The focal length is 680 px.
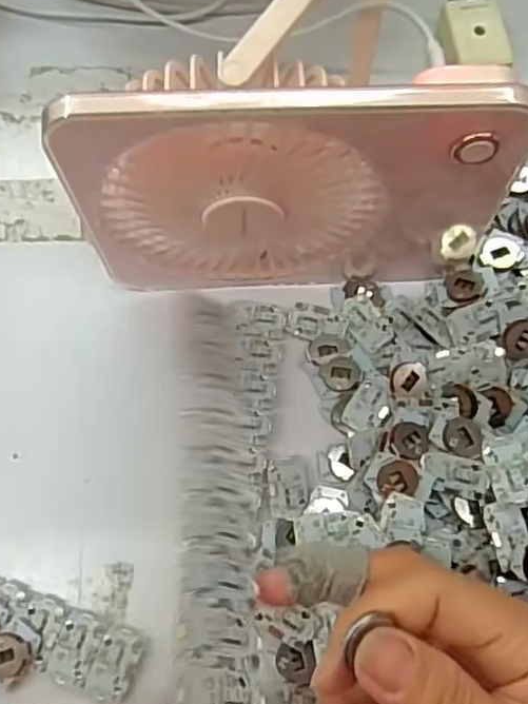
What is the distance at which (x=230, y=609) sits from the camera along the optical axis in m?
0.214

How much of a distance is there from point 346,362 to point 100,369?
12.1cm

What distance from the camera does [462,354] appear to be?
0.324 metres

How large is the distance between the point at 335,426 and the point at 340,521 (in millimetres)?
53

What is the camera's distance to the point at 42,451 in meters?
0.331

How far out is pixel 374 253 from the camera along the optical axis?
354 mm

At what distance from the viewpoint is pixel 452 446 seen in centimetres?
30.1

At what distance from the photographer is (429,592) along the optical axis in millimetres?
201

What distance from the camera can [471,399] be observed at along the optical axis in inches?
12.20

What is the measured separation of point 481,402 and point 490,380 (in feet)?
0.040

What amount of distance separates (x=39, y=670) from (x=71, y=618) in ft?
0.081

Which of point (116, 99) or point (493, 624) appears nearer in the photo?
point (493, 624)

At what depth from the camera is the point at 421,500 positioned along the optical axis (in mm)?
295

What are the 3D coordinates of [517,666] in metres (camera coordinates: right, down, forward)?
(0.077, 0.096, 0.198)

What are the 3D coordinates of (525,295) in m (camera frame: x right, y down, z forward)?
(0.128, -0.028, 0.329)

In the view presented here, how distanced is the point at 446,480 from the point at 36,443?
0.639 feet

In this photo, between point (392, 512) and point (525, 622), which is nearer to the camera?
point (525, 622)

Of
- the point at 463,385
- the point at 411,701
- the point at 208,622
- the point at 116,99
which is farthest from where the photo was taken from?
the point at 463,385

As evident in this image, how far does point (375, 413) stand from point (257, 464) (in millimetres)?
61

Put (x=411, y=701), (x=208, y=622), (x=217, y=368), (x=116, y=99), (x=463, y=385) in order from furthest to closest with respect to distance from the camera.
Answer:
(x=463, y=385) > (x=217, y=368) > (x=116, y=99) > (x=208, y=622) > (x=411, y=701)

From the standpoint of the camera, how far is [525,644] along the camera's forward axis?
19.9 cm

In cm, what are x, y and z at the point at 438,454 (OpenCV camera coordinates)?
(7.8, 4.6, 29.8)

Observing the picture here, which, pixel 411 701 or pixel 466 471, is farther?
pixel 466 471
